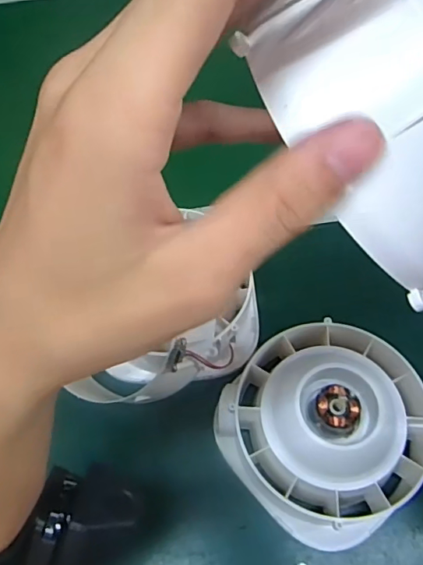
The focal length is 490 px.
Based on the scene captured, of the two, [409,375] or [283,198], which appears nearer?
[283,198]

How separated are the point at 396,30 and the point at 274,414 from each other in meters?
0.252

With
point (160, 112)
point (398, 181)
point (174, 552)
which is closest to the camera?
point (160, 112)

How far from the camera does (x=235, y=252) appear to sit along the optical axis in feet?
0.407

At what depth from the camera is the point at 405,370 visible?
344 millimetres

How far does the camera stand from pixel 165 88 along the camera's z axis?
0.103 m

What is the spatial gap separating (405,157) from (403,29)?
0.100ft

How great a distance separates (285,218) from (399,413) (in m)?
0.251

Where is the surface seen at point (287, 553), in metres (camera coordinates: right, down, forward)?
(0.051, 0.181, 0.329)

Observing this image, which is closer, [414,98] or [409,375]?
[414,98]

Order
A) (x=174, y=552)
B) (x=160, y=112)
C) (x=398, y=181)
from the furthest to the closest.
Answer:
(x=174, y=552), (x=398, y=181), (x=160, y=112)

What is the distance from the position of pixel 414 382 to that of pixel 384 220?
0.239 m

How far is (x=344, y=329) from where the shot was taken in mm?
357

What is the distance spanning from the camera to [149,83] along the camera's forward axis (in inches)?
3.97

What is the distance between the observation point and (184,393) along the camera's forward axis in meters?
0.385

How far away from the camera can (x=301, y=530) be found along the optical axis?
0.336 m

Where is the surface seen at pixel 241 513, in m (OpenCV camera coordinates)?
(0.021, 0.160, 0.340)

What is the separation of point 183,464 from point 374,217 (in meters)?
0.281

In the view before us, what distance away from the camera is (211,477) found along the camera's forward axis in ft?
1.161

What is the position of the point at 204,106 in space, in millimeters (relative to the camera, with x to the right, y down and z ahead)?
(-2, -60, 166)

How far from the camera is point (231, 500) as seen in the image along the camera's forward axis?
0.345m

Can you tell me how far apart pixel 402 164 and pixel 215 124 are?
0.065 metres
